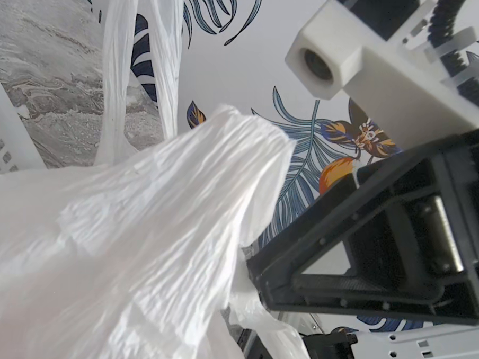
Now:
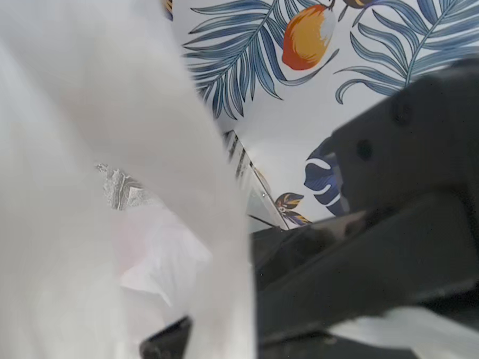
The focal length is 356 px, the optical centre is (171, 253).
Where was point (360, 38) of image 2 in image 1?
hidden
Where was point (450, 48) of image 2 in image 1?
hidden
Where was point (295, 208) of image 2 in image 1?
hidden
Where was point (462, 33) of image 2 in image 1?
out of view
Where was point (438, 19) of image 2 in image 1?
hidden
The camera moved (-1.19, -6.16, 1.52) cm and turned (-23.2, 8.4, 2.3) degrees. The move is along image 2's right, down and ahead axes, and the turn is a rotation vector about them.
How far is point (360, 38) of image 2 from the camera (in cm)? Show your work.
Same point in image 1: hidden, so can't triangulate
Depth ≈ 52.9 cm
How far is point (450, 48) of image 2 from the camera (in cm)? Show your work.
Same point in image 1: hidden, so can't triangulate
Depth ≈ 50.2 cm
